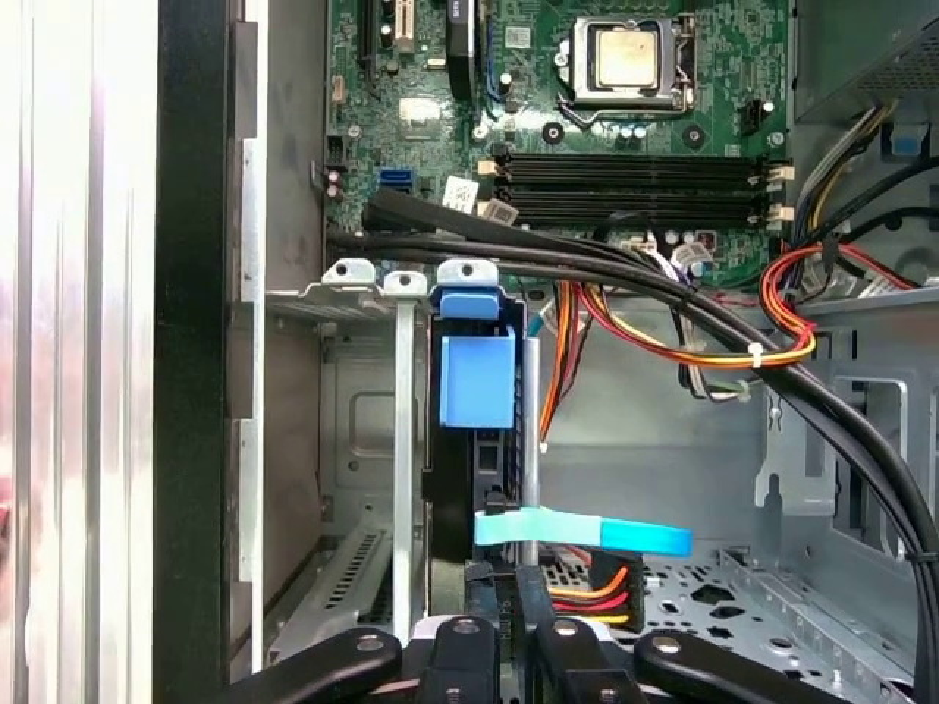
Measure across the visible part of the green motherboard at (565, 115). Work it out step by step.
Real span ≈ 24.5 cm
Endpoints: (329, 115), (785, 115)
Span in the image = 785 - 329 = 456 px
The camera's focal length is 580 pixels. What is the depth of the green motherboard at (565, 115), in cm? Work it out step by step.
Distance from the camera = focal length × real span / span in the image = 580 × 24.5 / 456 = 31.2 cm
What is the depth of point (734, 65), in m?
0.308
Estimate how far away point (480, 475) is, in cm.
17.2
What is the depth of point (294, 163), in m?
0.258
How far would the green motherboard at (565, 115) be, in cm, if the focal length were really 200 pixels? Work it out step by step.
Distance from the camera = focal length × real span / span in the image = 200 × 24.5 / 456 = 10.7 cm
